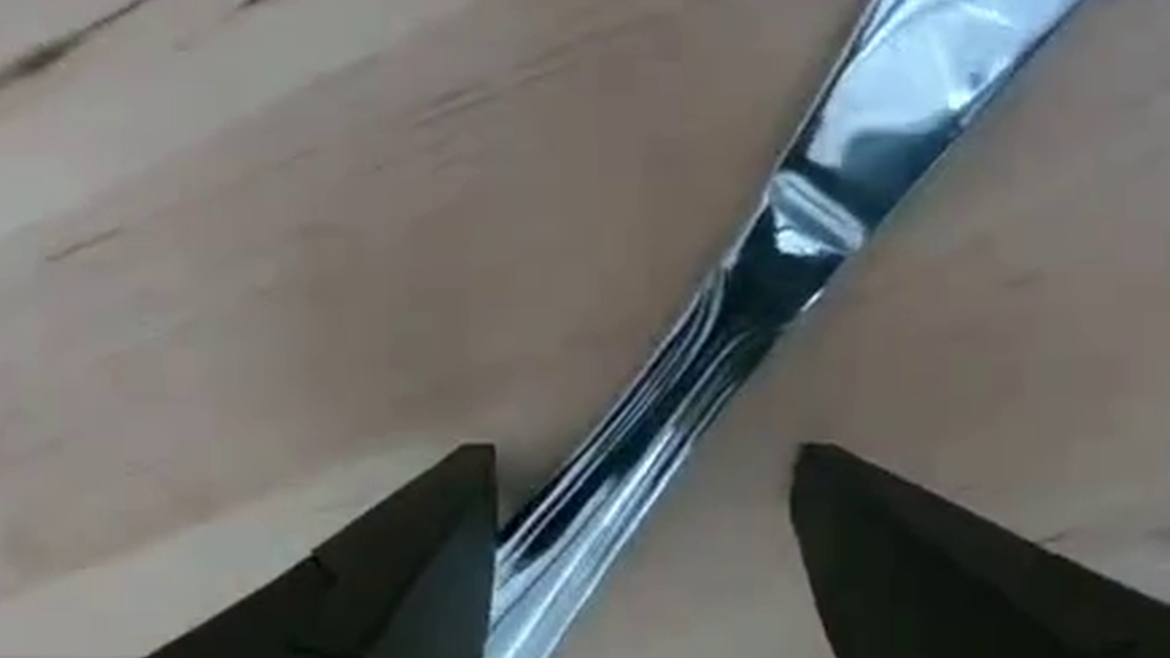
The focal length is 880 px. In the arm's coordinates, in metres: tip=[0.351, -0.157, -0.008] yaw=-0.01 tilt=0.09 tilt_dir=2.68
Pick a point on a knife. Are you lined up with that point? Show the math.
Knife: pixel (882, 136)
Spot straight below the gripper: (648, 476)
Offset right in the picture ≈ 0.024 m
Offset up in the picture ≈ 0.042 m
Picture right, in the arm's axes = (cos(yaw), sin(yaw)) = (cos(-0.01), sin(-0.01)) = (1.000, -0.010)
Picture up, in the arm's axes = (-sin(yaw), cos(yaw)) = (0.010, 1.000)
Move = offset right · picture right + offset up · picture up = 0.024 · (1.000, -0.010) + 0.042 · (0.010, 1.000) = (0.024, 0.042) m
New position = tip + move = (0.351, -0.157) + (0.024, 0.042) = (0.375, -0.115) m
Length of the move = √(0.024² + 0.042²) = 0.048 m
Lined up (within 0.02 m)? 0.048 ≥ 0.02, so no
